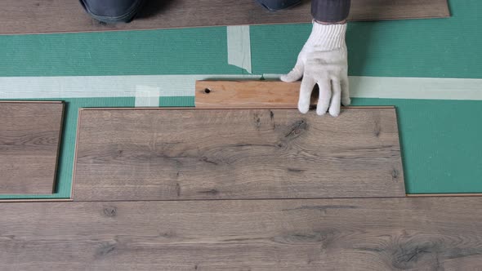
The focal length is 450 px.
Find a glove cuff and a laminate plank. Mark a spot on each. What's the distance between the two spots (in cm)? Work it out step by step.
Glove cuff: at (327, 36), depth ≈ 96.5 cm
Laminate plank: at (237, 154), depth ≈ 97.4 cm
Difference in the image plane ≈ 32.0 cm
Depth difference = 97.4 - 96.5 = 0.9 cm
Distance = √(difference in the image plane² + depth difference²) = √(32.0² + 0.9²) = 32.0 cm
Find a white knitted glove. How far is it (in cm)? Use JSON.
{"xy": [323, 69], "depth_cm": 96.1}
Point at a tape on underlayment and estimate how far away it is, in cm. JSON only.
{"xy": [239, 46], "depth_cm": 105.9}
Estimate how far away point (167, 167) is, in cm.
96.5
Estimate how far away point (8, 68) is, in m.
1.050
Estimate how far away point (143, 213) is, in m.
0.937
